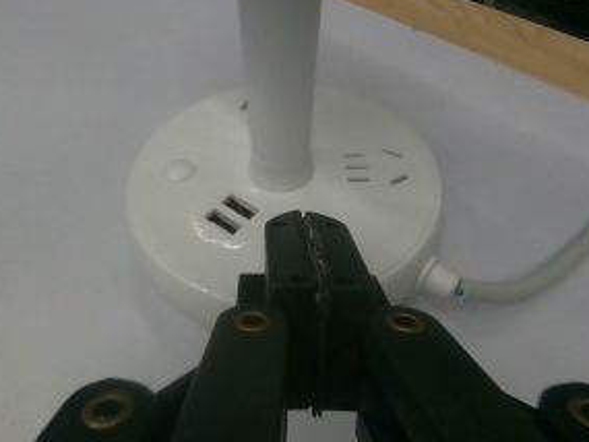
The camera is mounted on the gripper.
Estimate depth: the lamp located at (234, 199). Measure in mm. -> 158
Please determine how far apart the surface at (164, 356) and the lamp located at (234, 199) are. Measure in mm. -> 60
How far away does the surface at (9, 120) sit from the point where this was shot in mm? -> 231
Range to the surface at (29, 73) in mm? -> 261
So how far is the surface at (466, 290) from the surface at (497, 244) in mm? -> 46
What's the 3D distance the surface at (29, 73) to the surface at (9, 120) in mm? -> 46
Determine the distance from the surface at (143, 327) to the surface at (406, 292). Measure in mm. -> 92
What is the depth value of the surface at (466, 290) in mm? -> 148
